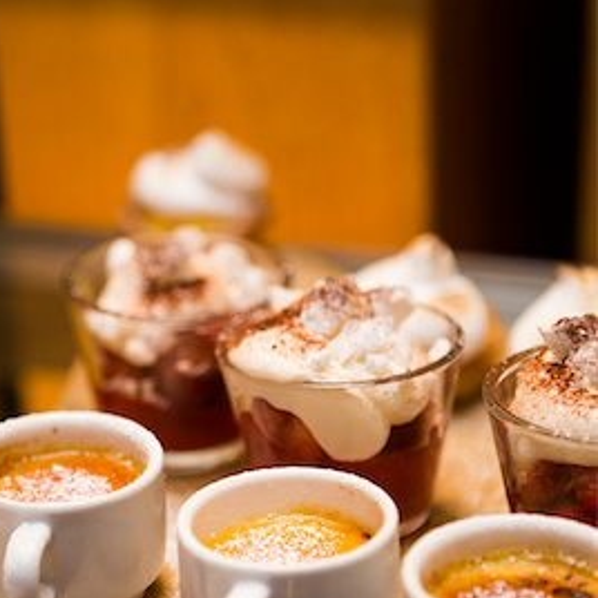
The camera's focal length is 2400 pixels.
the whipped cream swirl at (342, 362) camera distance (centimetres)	74
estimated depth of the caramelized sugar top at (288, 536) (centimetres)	69
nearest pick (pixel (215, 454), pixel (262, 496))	pixel (262, 496)
